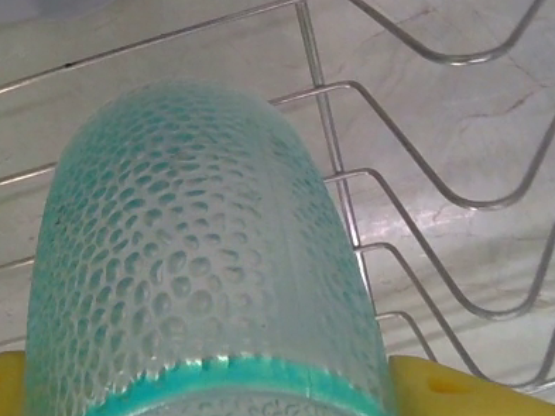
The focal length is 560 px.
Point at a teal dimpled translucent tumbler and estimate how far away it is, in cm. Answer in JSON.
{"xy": [208, 370], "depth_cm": 6.6}
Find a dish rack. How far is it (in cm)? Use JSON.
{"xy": [418, 319], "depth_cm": 24.5}
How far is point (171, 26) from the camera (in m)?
0.197
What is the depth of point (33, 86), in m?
0.201
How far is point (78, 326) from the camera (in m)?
0.076
